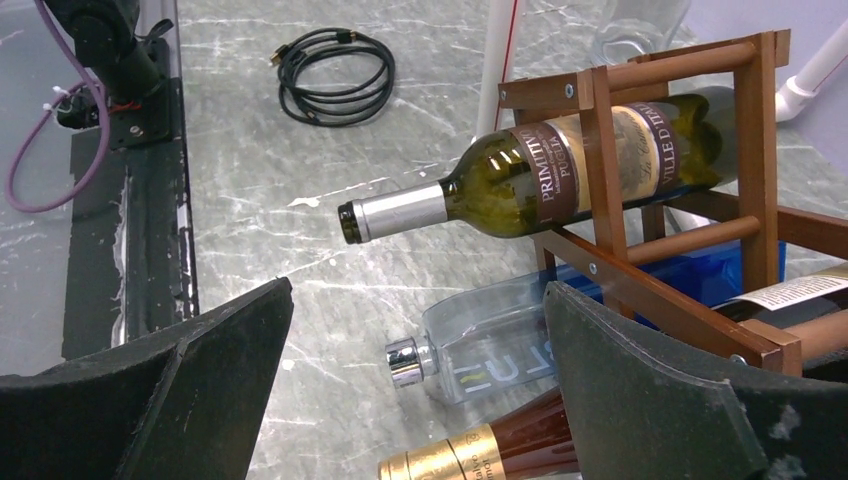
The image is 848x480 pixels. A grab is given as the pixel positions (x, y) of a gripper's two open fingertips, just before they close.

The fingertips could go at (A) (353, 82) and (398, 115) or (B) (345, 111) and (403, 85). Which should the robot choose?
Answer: A

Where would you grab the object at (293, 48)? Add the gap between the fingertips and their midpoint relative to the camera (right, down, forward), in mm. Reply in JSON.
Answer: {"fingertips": [[374, 68], [401, 63]], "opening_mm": 37, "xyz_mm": [-58, -231, 582]}

